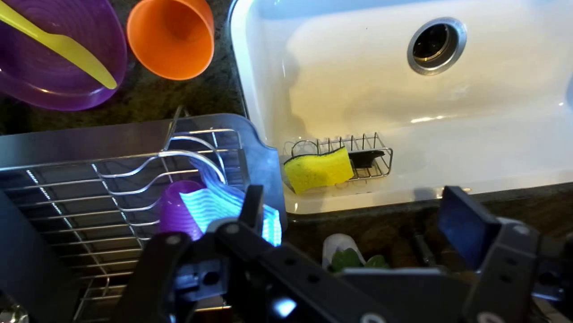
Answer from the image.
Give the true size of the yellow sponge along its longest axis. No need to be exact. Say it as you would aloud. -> twelve centimetres
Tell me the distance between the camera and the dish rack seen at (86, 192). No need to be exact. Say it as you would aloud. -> forty-six centimetres
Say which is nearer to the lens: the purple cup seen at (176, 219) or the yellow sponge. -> the purple cup
